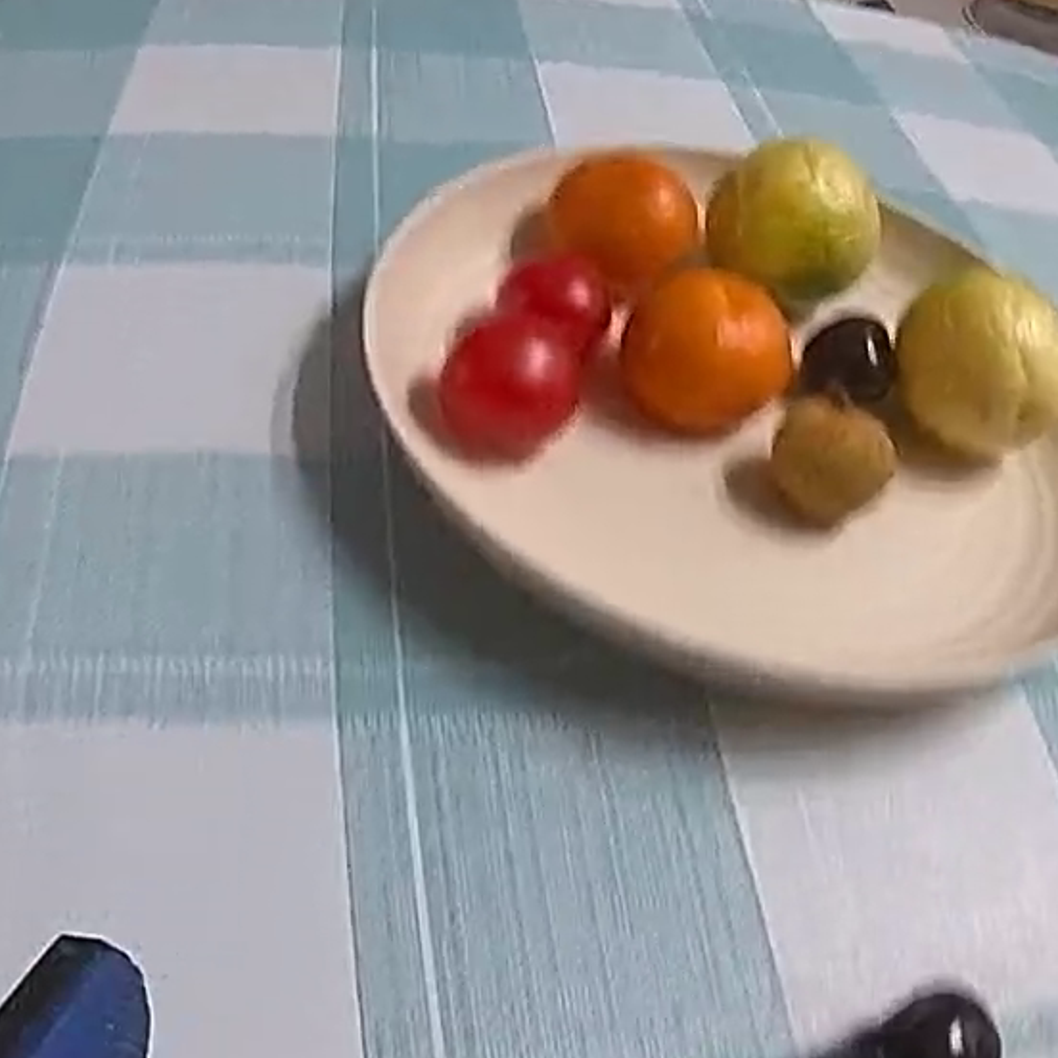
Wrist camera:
Operator: Across, is the red tomato at (512, 372) bigger than 60 millimetres? Yes or no?
Robot: no
Operator: What is the distance between the red tomato at (512, 372) and the cream plate at (980, 572), measured point to point? Reply in plain English.
Robot: roughly 132 millimetres
